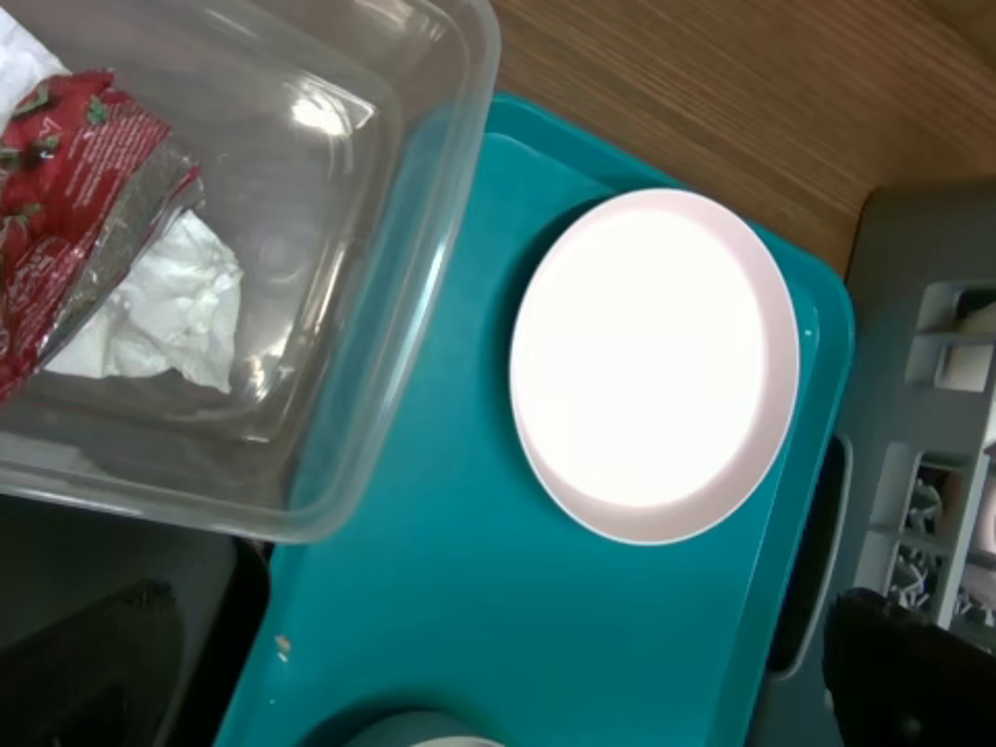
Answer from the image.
> Tell me how far the end effector's fingertips are from the teal tray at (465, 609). (in inches) No need to be exact.
10
> In tool terms, how much left/right and up/down until the tool tip points at the red snack wrapper in inches? No need to be exact. Count left and down as positive.
5, -1
> How much farther forward along the gripper's axis is the red snack wrapper than the fingertips in inches? No need to be exact.
6
